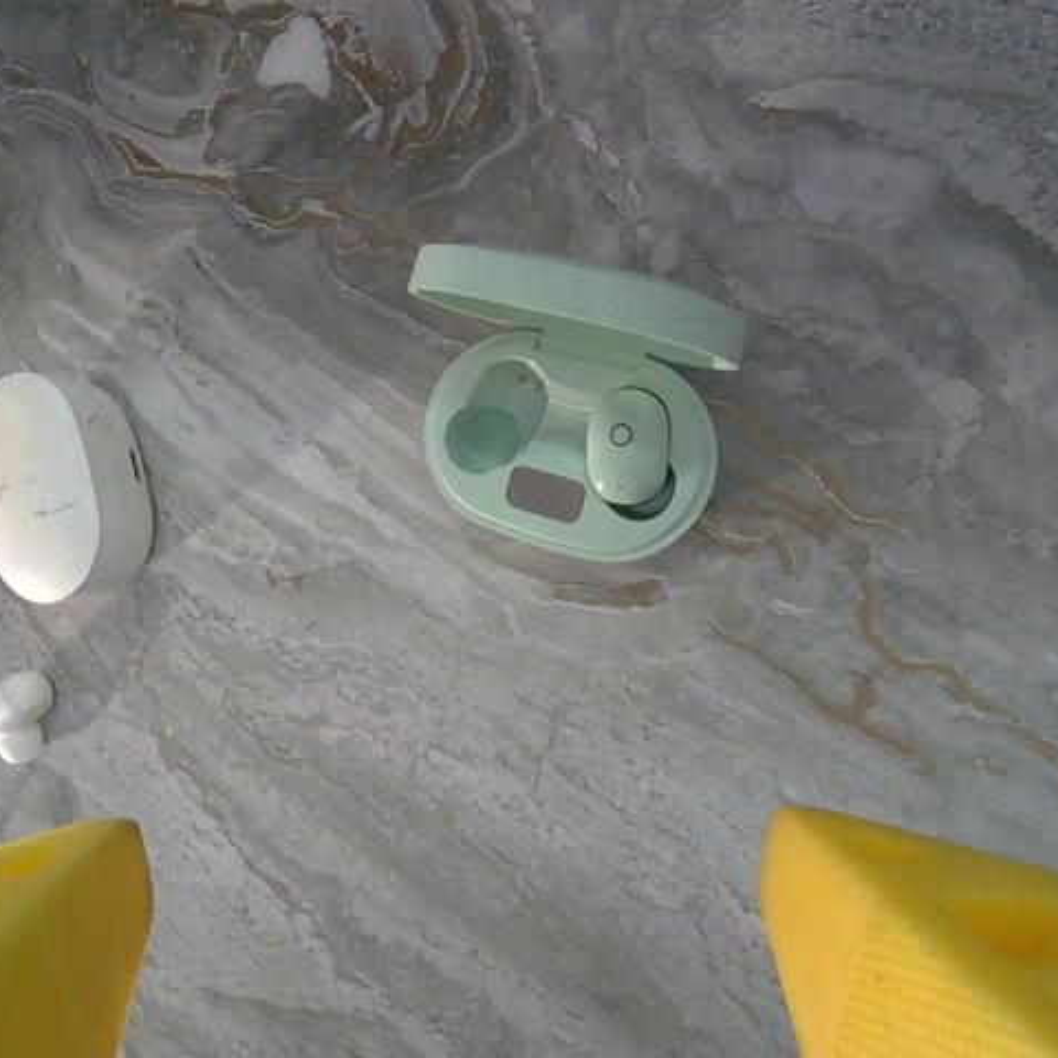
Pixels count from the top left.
If this photo were flipped left-to-right, on which side would the white earbud near <16, 715> appear, right or left?
(A) right
(B) left
Answer: (A) right
If you push the white earbud near <16, 715> toward the centre of the photo, on which side of it are you, right or left?
(A) left
(B) right
Answer: (A) left
